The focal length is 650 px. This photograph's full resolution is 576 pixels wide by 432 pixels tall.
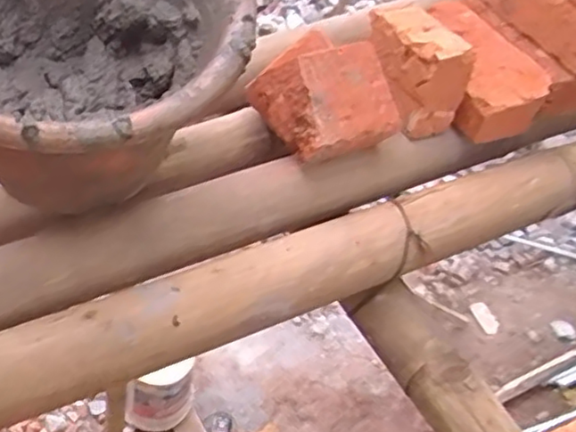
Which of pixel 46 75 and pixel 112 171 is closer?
pixel 112 171

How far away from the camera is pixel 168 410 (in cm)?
222.1

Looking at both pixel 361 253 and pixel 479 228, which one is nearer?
pixel 361 253

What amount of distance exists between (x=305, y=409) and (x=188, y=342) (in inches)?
95.98

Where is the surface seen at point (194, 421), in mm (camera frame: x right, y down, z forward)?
(-341, 746, 2325)

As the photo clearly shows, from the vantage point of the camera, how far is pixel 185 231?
0.519 meters

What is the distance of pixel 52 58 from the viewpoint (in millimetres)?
546

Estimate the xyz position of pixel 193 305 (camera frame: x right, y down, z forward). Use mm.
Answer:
(-70, 66, 475)

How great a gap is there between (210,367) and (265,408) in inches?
11.27

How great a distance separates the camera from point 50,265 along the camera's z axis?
471 millimetres

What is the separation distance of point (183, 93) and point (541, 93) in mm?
364

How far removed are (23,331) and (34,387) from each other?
0.041m

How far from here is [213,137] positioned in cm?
59.8

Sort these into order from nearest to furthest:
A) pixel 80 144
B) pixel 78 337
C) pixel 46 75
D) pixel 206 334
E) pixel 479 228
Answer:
pixel 80 144, pixel 78 337, pixel 206 334, pixel 46 75, pixel 479 228

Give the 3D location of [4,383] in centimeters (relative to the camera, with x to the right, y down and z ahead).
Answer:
(-19.0, 11.3, 41.1)

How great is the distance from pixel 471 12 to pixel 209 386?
2269 mm

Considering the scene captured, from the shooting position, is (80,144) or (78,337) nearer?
(80,144)

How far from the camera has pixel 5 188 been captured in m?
0.507

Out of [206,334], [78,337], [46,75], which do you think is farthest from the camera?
[46,75]

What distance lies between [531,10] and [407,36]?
0.500 ft

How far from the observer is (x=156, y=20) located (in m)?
0.526

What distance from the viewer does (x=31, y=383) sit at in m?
0.414

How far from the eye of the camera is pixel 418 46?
585 millimetres
